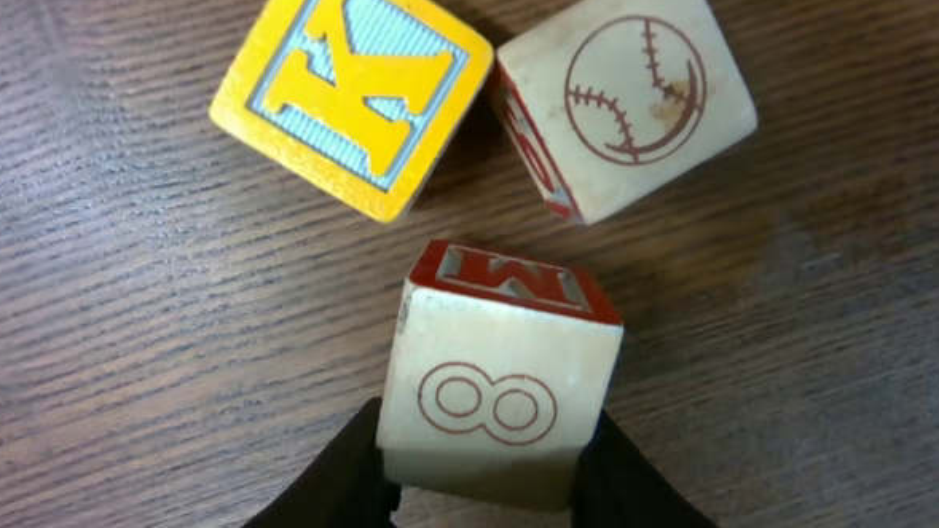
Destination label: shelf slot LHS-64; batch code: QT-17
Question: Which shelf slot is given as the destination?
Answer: LHS-64

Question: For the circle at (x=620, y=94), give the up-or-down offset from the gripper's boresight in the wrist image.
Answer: 5.9 cm up

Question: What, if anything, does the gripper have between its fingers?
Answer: It is holding a whitish block with a figure 8 outlined on one face.

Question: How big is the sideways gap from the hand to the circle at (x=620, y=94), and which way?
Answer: 2.0 cm right

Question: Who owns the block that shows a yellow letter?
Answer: I can't tell who owns it from the photo.

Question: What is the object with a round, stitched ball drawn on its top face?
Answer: It is a toy block with a picture of a baseball on it.

